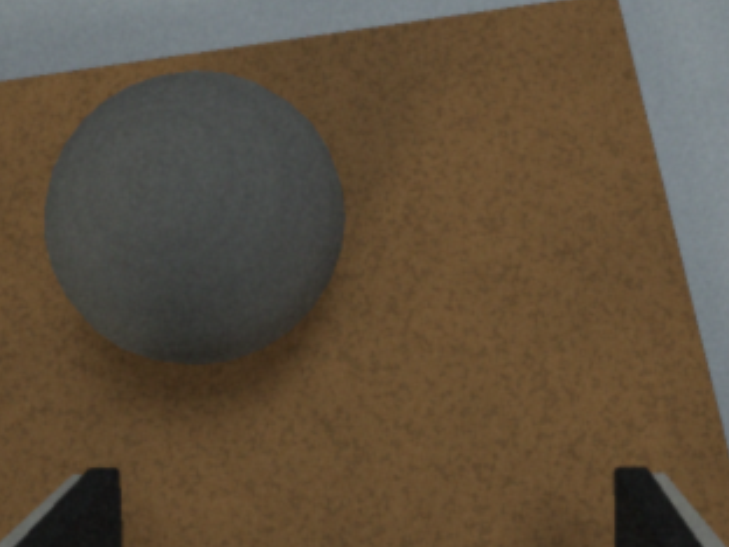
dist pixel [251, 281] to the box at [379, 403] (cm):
6.3
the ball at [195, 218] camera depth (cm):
15.4
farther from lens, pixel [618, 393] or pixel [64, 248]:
pixel [618, 393]
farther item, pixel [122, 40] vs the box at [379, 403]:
pixel [122, 40]
